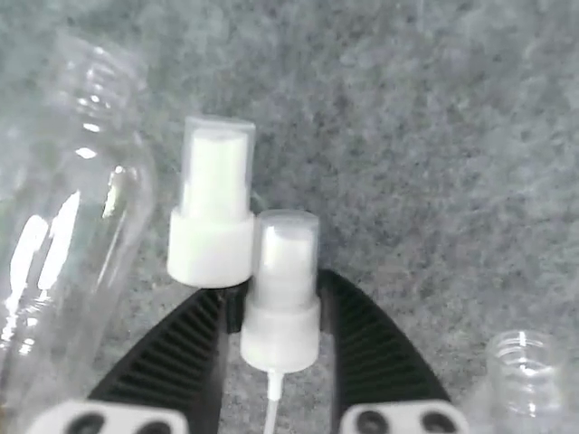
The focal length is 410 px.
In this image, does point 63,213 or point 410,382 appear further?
point 63,213

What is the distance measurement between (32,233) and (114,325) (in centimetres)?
3.9

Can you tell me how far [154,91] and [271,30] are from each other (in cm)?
3.6

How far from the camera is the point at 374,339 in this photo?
99 millimetres

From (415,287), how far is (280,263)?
0.161 ft

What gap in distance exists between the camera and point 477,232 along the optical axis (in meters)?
0.12

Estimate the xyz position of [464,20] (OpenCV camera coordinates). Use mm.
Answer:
(42, -50, 104)

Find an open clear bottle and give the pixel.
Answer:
(63, 190)

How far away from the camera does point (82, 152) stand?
11.9 centimetres

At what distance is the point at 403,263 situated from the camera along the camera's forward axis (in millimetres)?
126

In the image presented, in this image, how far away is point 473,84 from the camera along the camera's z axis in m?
0.11

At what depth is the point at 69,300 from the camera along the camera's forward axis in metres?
0.14

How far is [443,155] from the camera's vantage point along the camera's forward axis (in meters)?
0.12

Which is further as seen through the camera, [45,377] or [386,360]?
[45,377]

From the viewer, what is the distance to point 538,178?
11.6 cm

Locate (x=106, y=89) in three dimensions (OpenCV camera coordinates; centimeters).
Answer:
(-5.3, -3.6, 11.3)

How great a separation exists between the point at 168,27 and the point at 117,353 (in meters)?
0.11
